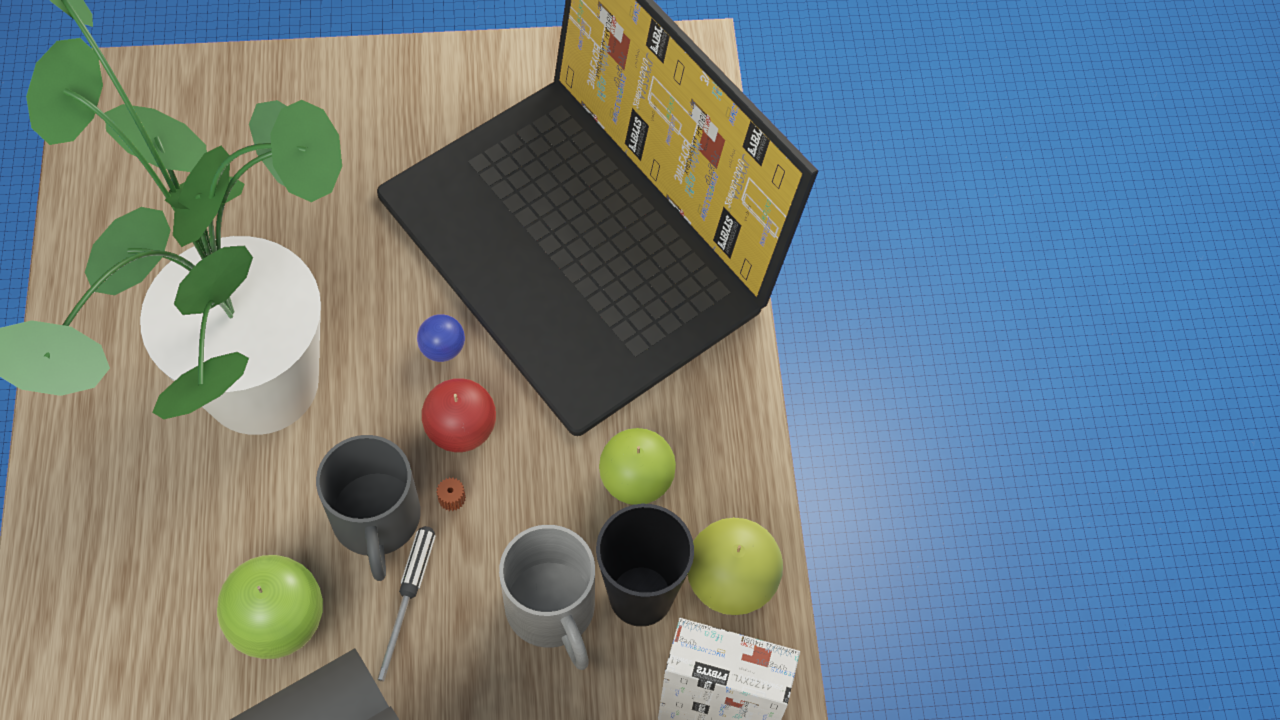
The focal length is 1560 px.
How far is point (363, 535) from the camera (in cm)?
128.3
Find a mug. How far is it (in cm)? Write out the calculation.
Pixel: (549, 585)
Edges: (547, 525), (547, 647)
Apparent span = 647 - 525 = 122 px
Physical span ≈ 10.2 cm
Depth = focal length × physical span / apparent span = 1560 × 10.2 / 122 = 130.4 cm
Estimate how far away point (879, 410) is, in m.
2.185
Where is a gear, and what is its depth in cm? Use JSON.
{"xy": [451, 494], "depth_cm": 133.4}
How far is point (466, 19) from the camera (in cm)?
247.7
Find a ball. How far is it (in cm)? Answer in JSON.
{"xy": [440, 338], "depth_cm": 137.8}
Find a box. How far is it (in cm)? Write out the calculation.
Pixel: (725, 676)
Edges: (666, 668), (788, 698)
Apparent span = √((788 - 666)² + (698 - 668)²) = 126 px
Physical span ≈ 9.1 cm
Depth = focal length × physical span / apparent span = 1560 × 9.1 / 126 = 112.7 cm
